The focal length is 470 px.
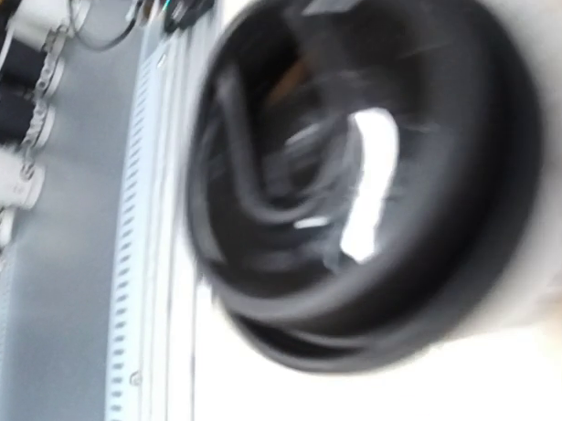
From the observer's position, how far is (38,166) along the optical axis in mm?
616

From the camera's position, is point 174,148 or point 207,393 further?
point 174,148

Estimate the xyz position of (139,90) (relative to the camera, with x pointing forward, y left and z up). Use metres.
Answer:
(0.443, 0.140, 0.119)

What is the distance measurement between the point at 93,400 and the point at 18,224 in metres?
0.393

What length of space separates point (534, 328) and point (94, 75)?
56.8cm

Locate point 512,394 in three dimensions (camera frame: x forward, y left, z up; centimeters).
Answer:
(15.6, -8.6, -6.8)

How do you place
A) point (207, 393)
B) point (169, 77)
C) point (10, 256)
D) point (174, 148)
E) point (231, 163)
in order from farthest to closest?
1. point (10, 256)
2. point (169, 77)
3. point (174, 148)
4. point (207, 393)
5. point (231, 163)

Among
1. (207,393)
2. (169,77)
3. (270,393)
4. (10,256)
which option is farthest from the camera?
(10,256)

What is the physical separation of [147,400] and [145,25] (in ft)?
1.266

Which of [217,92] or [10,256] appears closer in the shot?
[217,92]

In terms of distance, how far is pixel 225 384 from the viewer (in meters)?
0.262

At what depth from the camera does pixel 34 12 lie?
0.629 meters

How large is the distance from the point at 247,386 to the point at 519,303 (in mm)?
153

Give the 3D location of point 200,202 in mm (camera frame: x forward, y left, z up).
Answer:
(105, 18, 2)

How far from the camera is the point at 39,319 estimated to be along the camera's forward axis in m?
0.496

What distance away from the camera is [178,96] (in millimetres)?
383

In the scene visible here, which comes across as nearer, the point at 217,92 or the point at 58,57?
the point at 217,92

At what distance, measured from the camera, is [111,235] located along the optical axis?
1.334 ft

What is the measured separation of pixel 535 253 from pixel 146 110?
0.354 m

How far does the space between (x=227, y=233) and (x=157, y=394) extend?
0.250m

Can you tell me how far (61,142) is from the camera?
1.919 ft

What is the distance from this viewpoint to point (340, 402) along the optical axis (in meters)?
0.206

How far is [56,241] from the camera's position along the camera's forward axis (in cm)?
51.0
